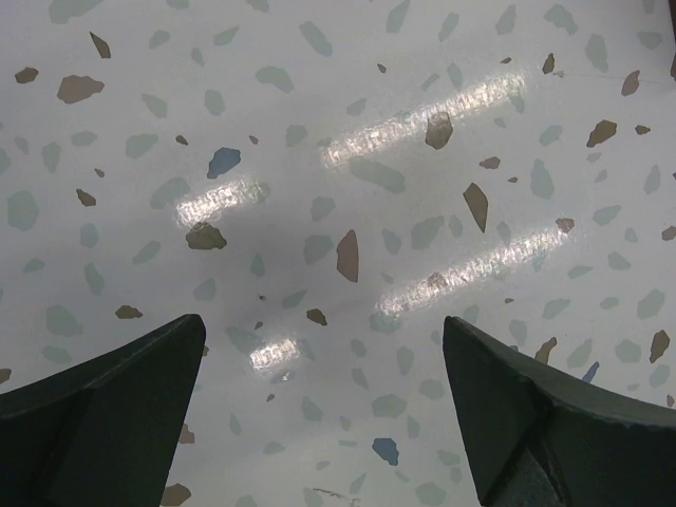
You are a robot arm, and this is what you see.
**Could you tell me how far apart the surface at column 592, row 318 and the surface at column 474, row 364 really are, in cm? Number only.**
16.6

**Can you tell how far the surface at column 195, row 279 is from the camera, in cm? Number only.**
21.1

**How far does the surface at column 559, row 326 lie from the point of view of this shot, in cm? Number only.**
23.8

**What's the range from the camera to the surface at column 143, row 396, in cm? Number only.**
10.2

**What's the z-distance of the surface at column 480, row 225 from the camera, in cm? Number only.**
22.3

**The surface at column 474, row 364 — depth, in cm? Number only.**
11.5

**the depth at the surface at column 235, row 388, in cm? Number only.**
22.3

